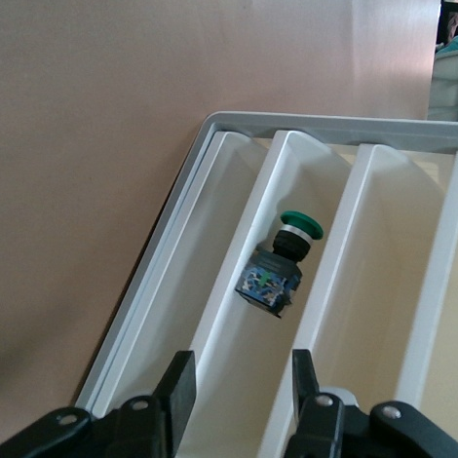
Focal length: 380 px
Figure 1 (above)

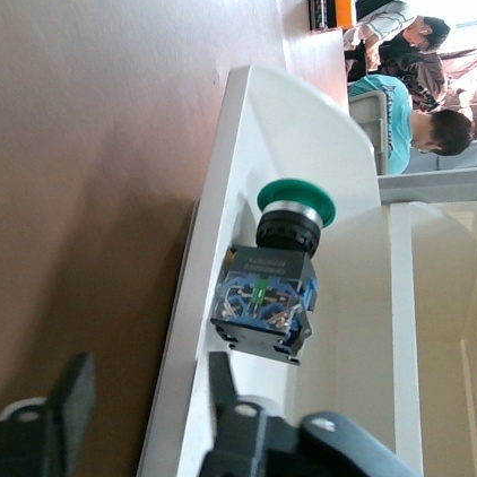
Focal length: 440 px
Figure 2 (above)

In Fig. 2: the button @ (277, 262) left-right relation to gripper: Right
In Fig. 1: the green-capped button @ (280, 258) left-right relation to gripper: Right
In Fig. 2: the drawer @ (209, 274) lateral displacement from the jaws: Right 0.9 inches
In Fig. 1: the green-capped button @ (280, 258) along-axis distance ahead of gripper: 4.7 inches
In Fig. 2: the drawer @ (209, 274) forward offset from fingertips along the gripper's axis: 1.3 inches
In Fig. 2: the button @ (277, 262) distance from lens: 8.2 inches
